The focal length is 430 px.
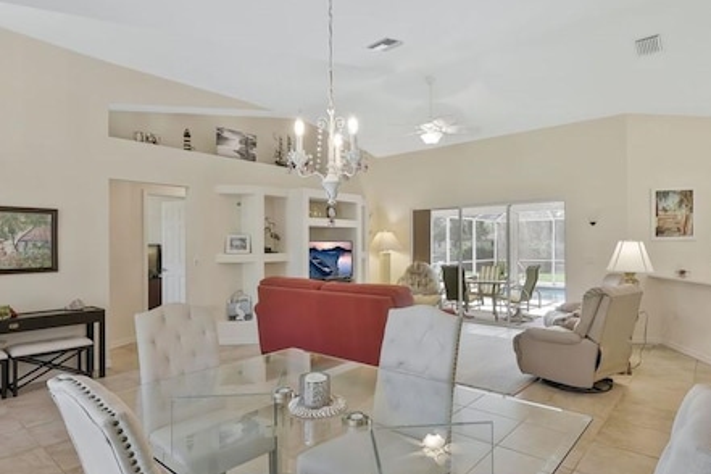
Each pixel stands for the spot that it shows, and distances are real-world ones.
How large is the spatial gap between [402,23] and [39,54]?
12.0 ft

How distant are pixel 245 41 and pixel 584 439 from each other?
163 inches

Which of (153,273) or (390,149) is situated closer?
(153,273)

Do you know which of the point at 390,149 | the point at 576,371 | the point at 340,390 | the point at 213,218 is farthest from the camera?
the point at 390,149

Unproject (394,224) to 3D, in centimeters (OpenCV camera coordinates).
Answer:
(78, -22, 831)

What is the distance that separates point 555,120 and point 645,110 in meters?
1.08

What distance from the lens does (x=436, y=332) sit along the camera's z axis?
8.33 ft

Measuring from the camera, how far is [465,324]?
6883mm

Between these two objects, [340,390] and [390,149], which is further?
[390,149]

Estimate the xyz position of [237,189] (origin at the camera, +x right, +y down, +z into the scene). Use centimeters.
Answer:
(-161, -65, 602)

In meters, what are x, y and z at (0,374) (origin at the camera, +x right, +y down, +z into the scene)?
(-3.26, 1.28, 4.07)

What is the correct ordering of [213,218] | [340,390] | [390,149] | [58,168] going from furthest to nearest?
[390,149] → [213,218] → [58,168] → [340,390]

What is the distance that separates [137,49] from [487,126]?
183 inches

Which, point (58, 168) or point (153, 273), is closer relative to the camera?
point (58, 168)

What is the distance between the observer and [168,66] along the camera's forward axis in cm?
512

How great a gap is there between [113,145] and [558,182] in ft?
19.1

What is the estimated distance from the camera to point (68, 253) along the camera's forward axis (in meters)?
4.65

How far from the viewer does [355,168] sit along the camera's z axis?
305 cm

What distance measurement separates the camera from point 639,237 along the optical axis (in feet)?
17.9

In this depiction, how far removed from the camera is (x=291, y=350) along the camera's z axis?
3548 millimetres

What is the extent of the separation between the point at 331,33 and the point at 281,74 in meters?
1.67

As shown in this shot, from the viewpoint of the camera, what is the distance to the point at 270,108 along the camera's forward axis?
20.6 feet

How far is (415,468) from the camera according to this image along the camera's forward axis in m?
1.61
